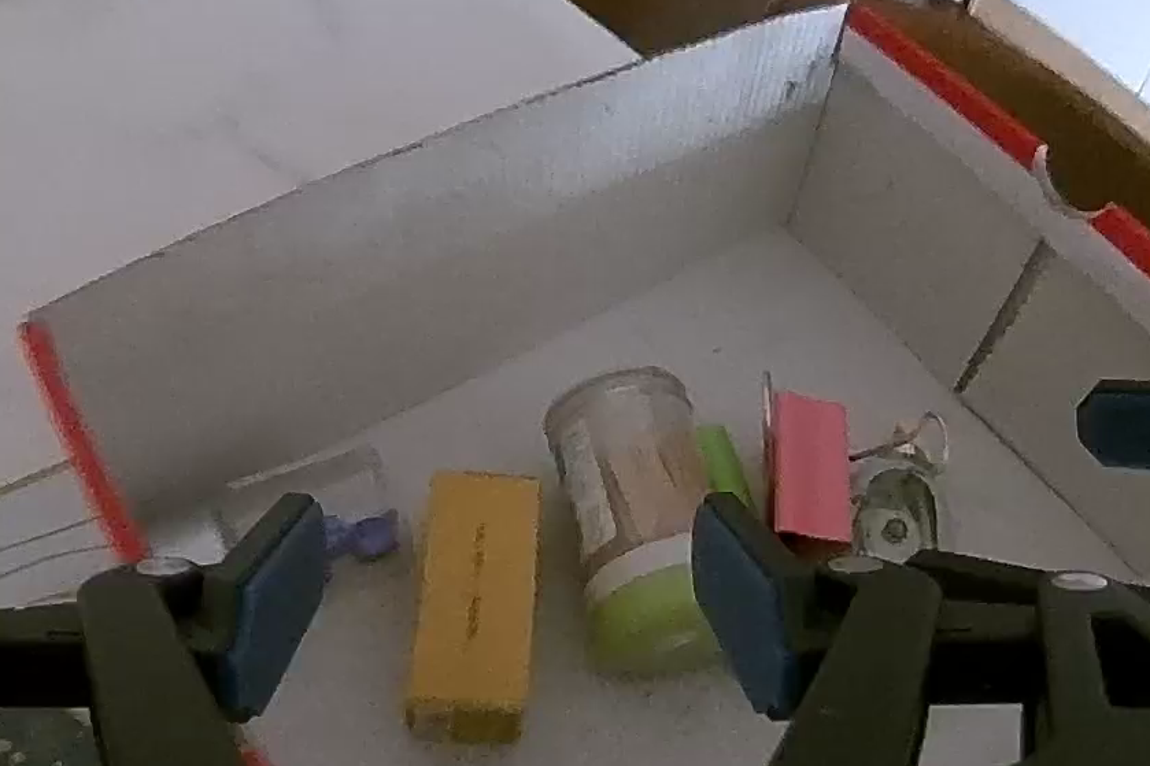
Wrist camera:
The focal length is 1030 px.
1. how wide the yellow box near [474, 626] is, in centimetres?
3.0 centimetres, roughly.
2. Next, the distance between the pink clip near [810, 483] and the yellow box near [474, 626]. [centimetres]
Around 10.4 centimetres, point to point.
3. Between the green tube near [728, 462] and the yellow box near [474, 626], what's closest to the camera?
The closer one is the yellow box.
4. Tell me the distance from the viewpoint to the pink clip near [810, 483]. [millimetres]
Depth: 280 millimetres.
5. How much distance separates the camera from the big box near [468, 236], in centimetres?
About 28.9 centimetres from the camera.
